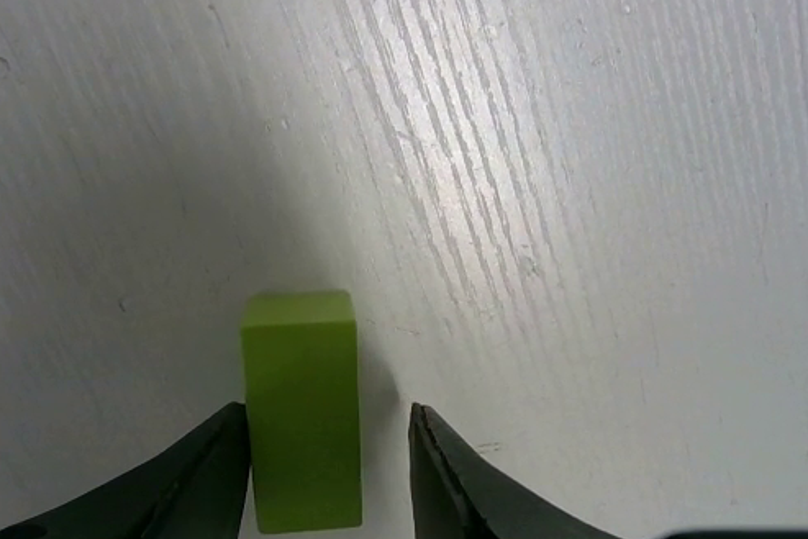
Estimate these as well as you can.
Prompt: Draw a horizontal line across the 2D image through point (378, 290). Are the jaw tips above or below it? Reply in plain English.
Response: The jaw tips appear below point (378, 290) in the 2D image.

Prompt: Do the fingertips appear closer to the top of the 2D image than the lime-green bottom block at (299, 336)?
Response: No.

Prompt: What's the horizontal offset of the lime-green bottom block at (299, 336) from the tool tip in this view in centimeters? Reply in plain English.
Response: Roughly 0.5 centimeters left.

